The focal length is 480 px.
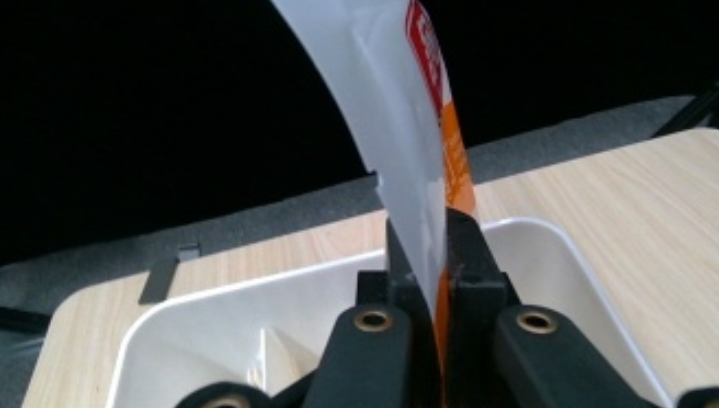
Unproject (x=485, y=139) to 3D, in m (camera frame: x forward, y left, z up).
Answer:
(1.171, -0.313, 0.160)

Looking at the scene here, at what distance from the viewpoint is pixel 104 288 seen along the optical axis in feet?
1.34

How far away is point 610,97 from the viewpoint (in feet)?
3.72

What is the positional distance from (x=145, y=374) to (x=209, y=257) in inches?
6.78

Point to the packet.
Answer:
(397, 165)

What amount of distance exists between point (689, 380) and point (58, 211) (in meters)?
1.25

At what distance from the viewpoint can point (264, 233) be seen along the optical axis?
4.096 ft

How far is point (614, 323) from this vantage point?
20.8 centimetres

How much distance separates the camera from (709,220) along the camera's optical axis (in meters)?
0.35

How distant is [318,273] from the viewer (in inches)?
10.18

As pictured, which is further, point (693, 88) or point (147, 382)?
point (693, 88)

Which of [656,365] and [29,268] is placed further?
[29,268]

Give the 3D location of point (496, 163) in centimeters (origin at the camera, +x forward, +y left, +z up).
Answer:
(117.5, -34.2, 10.1)

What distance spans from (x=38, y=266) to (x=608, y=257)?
5.048 feet

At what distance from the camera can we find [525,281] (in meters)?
0.28

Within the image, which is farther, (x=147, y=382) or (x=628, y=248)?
(x=628, y=248)

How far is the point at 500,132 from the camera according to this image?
116.3 centimetres

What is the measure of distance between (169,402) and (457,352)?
0.772 ft
